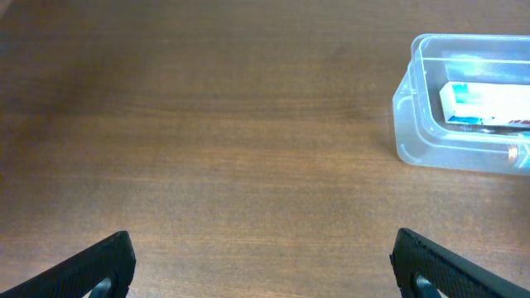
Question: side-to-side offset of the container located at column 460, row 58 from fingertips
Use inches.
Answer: Best guess: 10 inches right.

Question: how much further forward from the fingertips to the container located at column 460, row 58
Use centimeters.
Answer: Estimated 28 centimeters.

